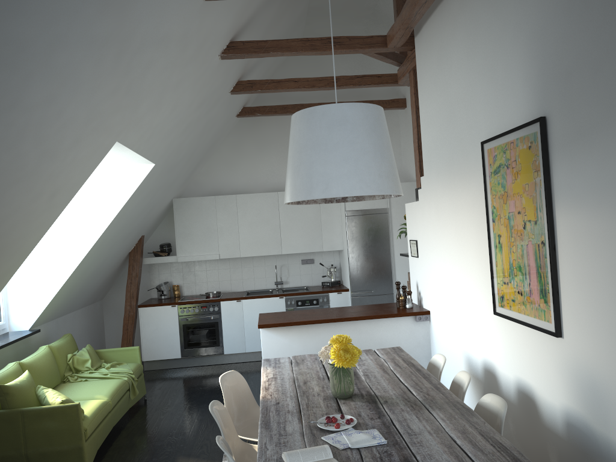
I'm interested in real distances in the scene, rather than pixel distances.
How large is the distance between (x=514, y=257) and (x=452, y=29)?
1920mm

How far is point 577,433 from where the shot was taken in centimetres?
276

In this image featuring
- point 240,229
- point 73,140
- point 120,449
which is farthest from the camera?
point 240,229

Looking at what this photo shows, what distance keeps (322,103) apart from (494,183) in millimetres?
4690

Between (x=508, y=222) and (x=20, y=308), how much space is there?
4.83 metres

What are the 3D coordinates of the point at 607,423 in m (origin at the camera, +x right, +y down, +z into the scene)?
(1.40, 0.90, 2.50)

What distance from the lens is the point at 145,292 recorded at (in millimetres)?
8030

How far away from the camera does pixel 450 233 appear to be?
4.48 m

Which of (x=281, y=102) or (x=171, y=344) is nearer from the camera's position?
(x=171, y=344)

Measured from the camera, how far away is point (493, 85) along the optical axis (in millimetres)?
3459

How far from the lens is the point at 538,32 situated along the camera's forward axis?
2.87m

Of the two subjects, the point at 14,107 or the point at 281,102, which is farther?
the point at 281,102

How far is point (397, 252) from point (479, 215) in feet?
12.3

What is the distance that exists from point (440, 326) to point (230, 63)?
3.40 metres

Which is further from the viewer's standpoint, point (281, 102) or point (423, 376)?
point (281, 102)

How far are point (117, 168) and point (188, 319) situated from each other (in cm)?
256

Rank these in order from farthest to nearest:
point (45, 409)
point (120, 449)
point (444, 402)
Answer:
point (120, 449) → point (45, 409) → point (444, 402)

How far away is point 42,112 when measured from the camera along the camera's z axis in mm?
2912

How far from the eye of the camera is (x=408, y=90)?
7707 millimetres

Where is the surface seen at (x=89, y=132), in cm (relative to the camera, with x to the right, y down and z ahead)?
(-149, -67, 362)

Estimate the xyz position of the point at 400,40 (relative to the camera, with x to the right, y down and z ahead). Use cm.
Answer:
(87, -177, 497)

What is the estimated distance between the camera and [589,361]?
261cm

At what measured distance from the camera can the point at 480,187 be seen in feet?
12.4
